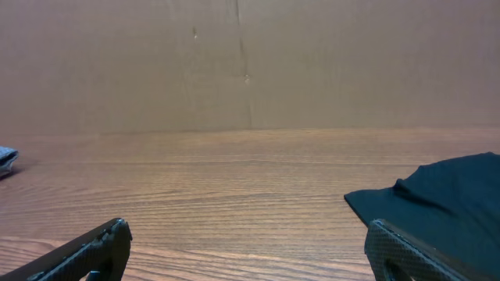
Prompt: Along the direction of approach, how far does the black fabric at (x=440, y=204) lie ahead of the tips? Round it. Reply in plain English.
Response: The axial distance from the jaws to the black fabric at (x=440, y=204) is 20 cm.

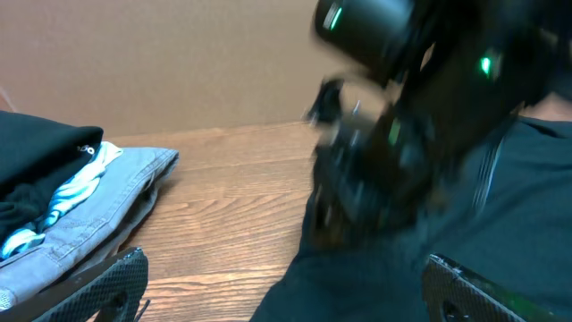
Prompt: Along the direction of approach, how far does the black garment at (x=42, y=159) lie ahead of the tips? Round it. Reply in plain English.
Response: The axial distance from the jaws to the black garment at (x=42, y=159) is 18 cm.

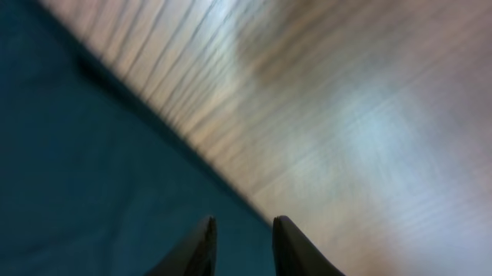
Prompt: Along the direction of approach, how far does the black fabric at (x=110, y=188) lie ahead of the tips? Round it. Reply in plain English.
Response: The axial distance from the jaws to the black fabric at (x=110, y=188) is 11 cm.

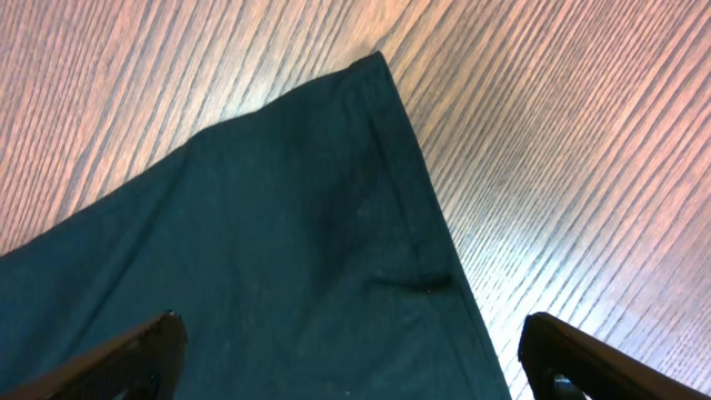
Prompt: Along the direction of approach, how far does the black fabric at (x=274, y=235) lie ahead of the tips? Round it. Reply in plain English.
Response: The axial distance from the jaws to the black fabric at (x=274, y=235) is 13 cm.

